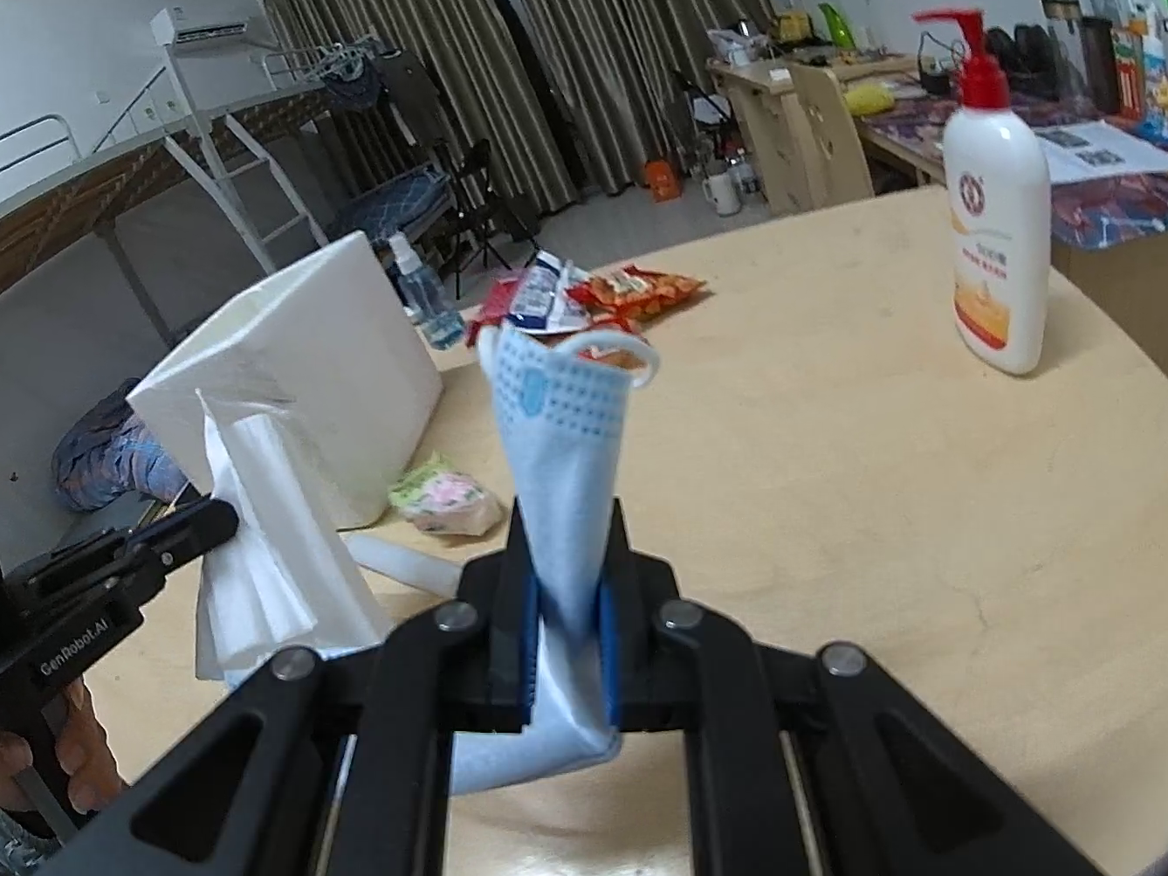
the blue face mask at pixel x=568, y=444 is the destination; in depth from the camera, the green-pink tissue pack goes closer
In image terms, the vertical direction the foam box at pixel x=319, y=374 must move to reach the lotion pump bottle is up.
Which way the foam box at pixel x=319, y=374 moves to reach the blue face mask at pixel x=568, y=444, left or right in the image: right.
